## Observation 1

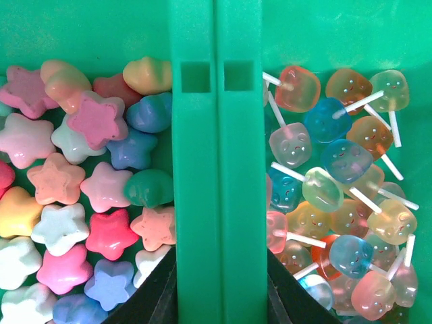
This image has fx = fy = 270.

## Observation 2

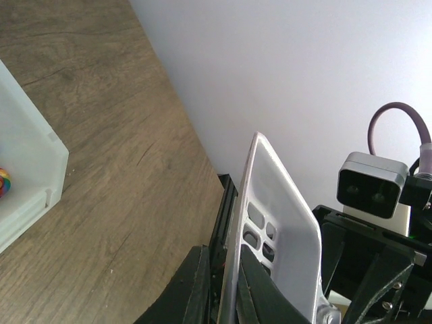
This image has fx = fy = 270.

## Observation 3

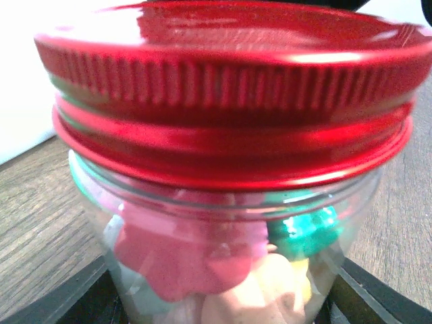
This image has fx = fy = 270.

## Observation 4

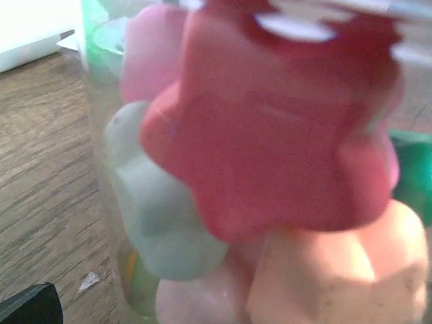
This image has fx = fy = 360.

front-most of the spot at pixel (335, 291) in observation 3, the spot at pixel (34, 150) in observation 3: spot at pixel (335, 291) in observation 3
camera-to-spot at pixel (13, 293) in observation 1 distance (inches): 5.1
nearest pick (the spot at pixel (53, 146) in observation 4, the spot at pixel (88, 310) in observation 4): spot at pixel (88, 310) in observation 4
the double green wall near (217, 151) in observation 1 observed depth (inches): 2.8
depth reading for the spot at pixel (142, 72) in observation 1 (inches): 5.0
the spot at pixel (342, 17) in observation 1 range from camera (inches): 4.5
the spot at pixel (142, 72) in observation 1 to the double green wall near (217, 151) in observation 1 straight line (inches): 3.1
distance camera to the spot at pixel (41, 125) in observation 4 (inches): 7.5
